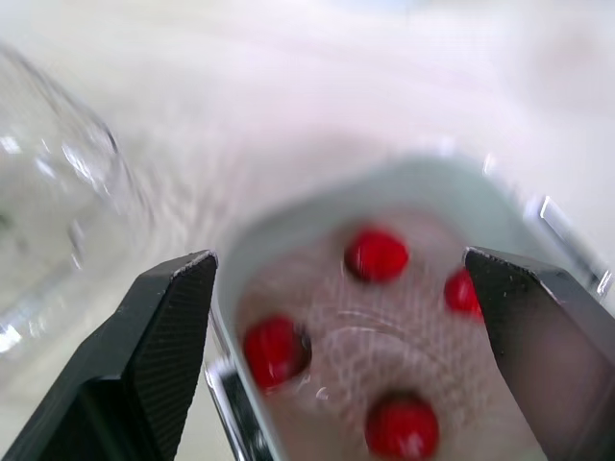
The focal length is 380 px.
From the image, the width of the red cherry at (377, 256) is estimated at 3.1 centimetres.
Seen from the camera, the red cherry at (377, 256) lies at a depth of 19.8 centimetres.
